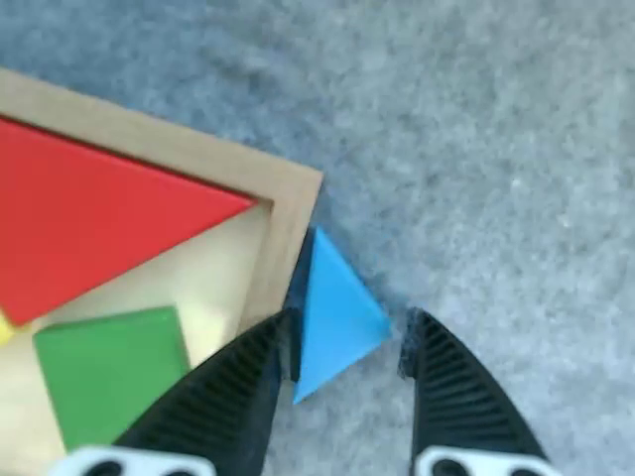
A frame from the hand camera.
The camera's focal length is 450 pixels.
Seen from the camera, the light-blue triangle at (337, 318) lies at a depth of 120 mm.
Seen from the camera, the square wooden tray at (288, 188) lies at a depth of 115 mm.
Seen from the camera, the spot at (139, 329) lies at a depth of 119 mm.
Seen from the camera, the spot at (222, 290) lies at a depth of 123 mm.
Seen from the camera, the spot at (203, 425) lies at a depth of 84 mm.
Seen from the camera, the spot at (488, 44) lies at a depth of 119 mm.
